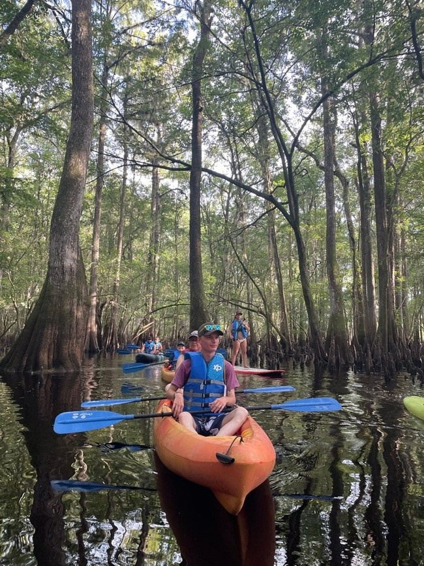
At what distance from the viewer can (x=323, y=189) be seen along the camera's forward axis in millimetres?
21094

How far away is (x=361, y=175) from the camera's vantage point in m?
10.3

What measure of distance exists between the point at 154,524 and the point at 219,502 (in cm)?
45

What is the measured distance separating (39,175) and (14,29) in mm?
9536

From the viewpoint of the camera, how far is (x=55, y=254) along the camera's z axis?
7762 millimetres

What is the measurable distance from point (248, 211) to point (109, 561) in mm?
21327

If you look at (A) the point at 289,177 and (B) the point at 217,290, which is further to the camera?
(B) the point at 217,290

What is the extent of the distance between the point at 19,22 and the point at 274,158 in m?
11.9

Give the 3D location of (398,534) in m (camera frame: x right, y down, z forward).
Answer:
(0.97, 1.30, 2.09)

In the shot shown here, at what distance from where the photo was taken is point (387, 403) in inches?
217

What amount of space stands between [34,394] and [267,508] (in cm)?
428

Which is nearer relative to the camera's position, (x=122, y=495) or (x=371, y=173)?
(x=122, y=495)

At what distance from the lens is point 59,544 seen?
6.36 feet

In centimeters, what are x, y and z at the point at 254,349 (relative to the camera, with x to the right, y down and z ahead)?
(143, 222, 1347)

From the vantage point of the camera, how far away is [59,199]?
7.86 meters

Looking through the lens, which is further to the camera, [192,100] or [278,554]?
[192,100]

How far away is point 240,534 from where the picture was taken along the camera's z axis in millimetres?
2143

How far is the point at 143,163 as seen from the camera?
429 inches

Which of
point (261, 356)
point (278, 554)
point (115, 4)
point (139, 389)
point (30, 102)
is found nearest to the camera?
point (278, 554)

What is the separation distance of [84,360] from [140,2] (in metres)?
13.0

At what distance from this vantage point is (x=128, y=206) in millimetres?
23844

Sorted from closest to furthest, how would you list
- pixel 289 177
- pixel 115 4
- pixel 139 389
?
pixel 139 389 < pixel 289 177 < pixel 115 4

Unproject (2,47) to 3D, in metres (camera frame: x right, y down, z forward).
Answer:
(-4.40, -4.96, 8.50)
